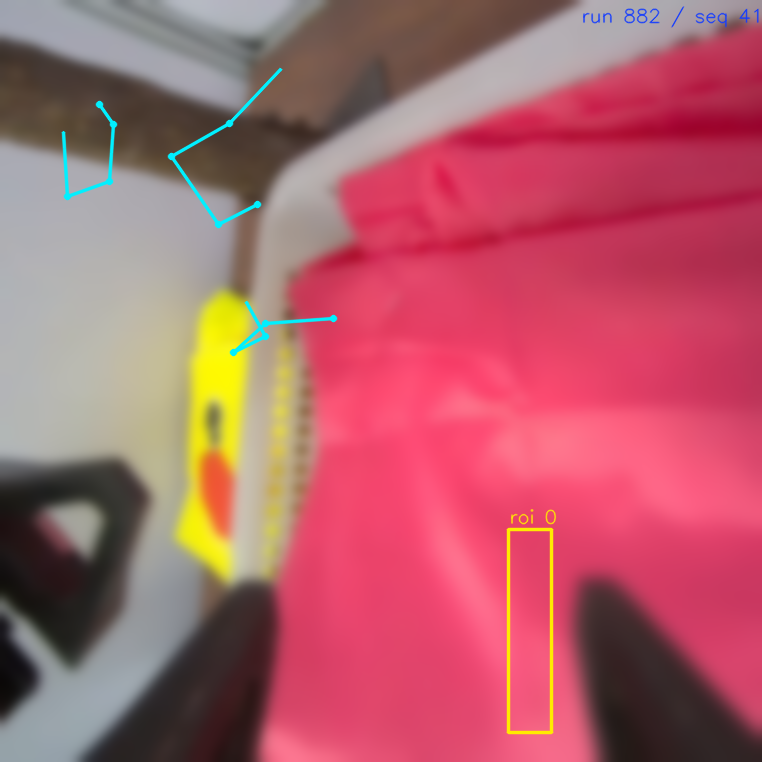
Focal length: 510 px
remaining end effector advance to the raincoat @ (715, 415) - 5.1 centimeters
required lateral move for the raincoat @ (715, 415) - Right
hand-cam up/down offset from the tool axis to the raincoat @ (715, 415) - 0.6 centimeters up
